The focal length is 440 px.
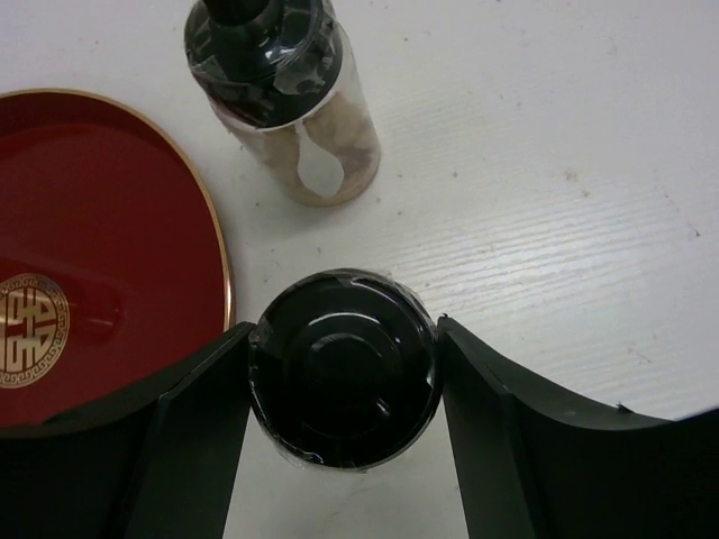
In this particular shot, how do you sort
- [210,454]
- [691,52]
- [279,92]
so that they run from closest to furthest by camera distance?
[210,454]
[279,92]
[691,52]

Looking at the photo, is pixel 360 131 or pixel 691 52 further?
pixel 691 52

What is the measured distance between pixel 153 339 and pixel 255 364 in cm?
15.4

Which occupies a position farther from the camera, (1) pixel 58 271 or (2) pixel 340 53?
(1) pixel 58 271

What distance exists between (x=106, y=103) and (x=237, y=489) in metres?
0.239

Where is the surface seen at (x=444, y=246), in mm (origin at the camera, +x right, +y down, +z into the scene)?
(45, -15, 240)

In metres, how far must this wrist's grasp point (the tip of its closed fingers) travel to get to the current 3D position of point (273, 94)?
0.089

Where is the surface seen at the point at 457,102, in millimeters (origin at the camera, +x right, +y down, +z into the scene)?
(56, -100, 258)

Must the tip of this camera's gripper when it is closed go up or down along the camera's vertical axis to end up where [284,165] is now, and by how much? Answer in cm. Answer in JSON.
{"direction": "up", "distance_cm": 7.1}

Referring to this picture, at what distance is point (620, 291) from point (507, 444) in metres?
0.179

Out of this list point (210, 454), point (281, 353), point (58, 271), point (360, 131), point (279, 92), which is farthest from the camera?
point (58, 271)

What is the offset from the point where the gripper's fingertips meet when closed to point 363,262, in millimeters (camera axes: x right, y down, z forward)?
(6, -26, 97)

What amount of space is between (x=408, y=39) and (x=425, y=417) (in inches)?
9.38

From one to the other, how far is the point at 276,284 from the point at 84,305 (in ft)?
0.399

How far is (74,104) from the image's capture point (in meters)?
0.281

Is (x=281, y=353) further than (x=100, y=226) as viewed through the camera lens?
No

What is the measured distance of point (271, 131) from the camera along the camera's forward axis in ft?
0.581

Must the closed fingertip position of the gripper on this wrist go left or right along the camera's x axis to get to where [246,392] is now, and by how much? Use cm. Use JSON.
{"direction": "left", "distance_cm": 2.9}

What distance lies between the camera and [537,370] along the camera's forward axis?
219 mm

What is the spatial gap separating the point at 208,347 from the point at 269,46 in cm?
10.4

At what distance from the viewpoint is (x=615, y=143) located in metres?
0.237

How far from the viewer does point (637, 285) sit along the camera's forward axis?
8.64 inches

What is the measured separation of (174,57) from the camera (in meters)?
0.300

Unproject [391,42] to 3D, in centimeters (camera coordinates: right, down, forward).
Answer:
(1.9, -14.4, 27.4)

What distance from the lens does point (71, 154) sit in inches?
11.55

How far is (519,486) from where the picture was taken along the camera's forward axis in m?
0.071

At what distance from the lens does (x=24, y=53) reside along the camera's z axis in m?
0.324
